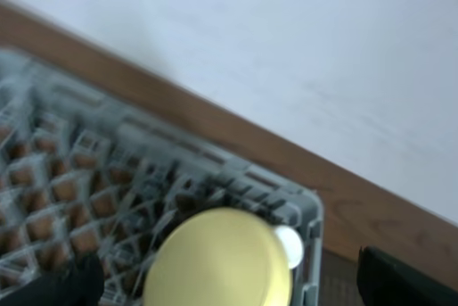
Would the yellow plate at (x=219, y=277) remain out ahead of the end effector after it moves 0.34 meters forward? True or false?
false
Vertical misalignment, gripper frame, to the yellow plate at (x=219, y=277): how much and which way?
down 0.177 meters
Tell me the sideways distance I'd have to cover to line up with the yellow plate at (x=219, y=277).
left 0.008 meters
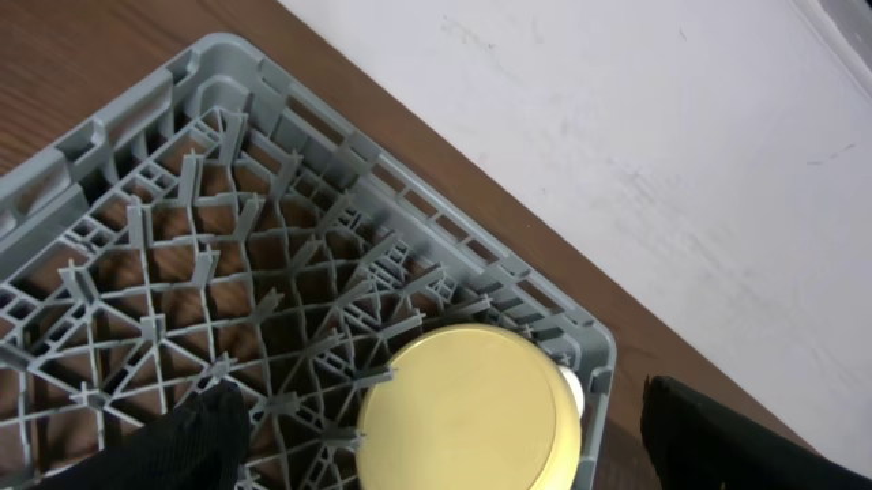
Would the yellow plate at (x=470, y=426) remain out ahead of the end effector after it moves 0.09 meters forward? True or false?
true
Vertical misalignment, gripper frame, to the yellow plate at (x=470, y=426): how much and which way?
down 0.198 meters
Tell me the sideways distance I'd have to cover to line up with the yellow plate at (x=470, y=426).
right 0.024 meters
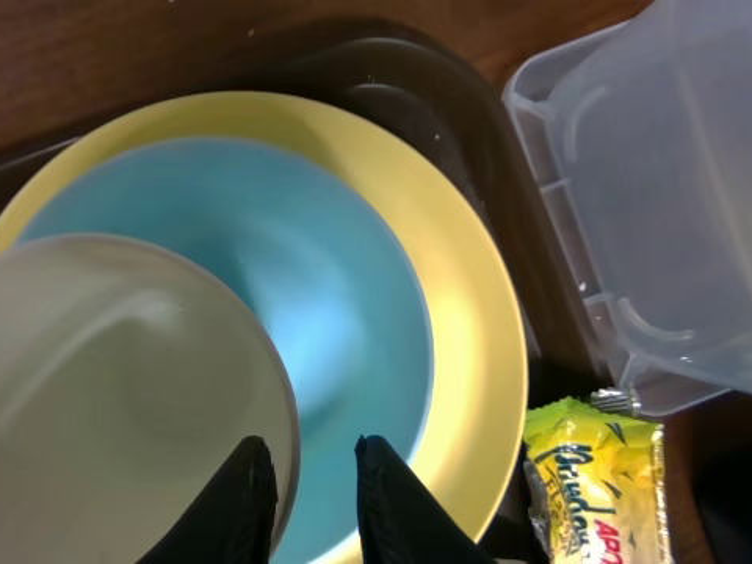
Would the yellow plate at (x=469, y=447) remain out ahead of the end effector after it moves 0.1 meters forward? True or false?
false
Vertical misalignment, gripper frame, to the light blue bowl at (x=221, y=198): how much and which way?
up 0.028 meters
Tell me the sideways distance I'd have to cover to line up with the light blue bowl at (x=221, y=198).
left 0.025 meters
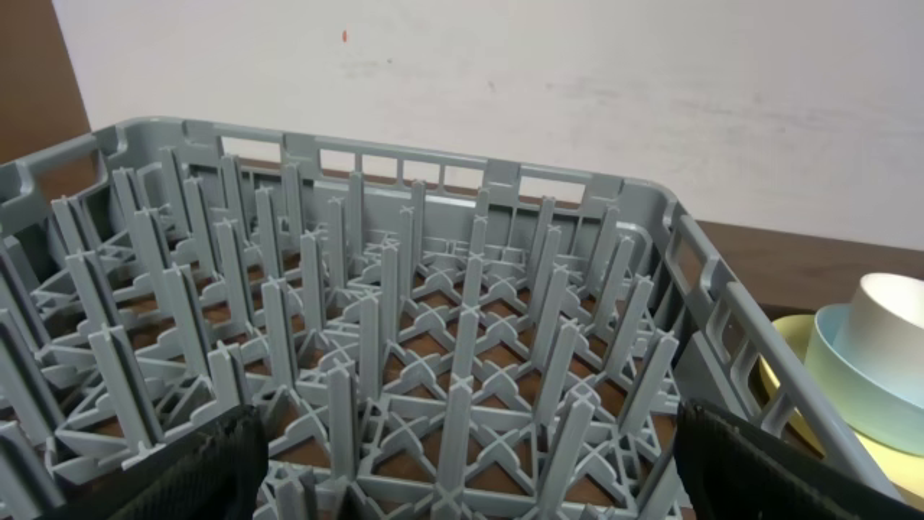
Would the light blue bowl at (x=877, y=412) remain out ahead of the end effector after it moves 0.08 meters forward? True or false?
true
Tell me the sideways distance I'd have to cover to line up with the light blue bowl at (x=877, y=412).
right 0.266 meters
